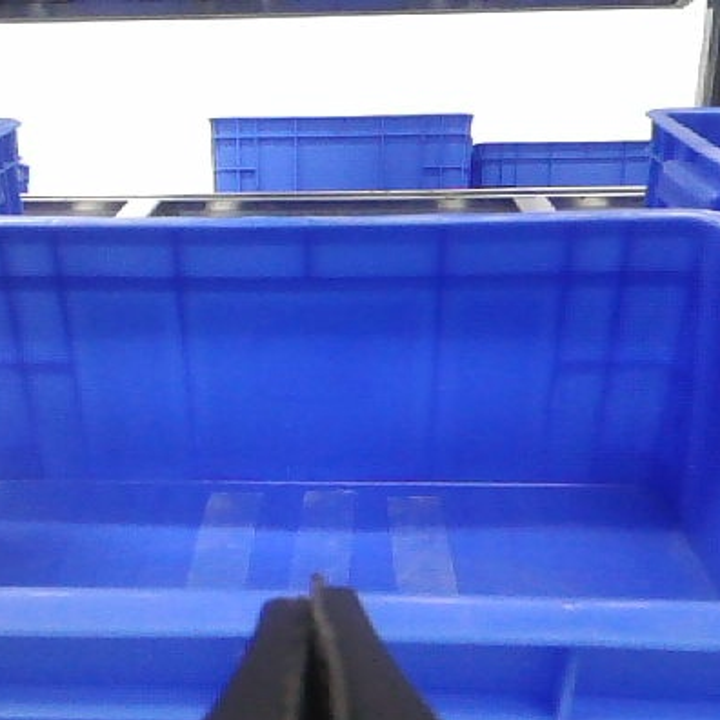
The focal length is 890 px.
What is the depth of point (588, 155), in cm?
179.1
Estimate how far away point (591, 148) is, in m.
1.79
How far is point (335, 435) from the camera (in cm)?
51.5
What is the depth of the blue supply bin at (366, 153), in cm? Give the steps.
Real size ≈ 42.1 cm
Edge pixels: (214, 156), (470, 151)
Size in the image = sqrt((470 - 214)^2 + (156 - 151)^2) = 256 px
Distance from the camera = focal length * real size / size in the image = 890 * 42.1 / 256 = 146.4 cm
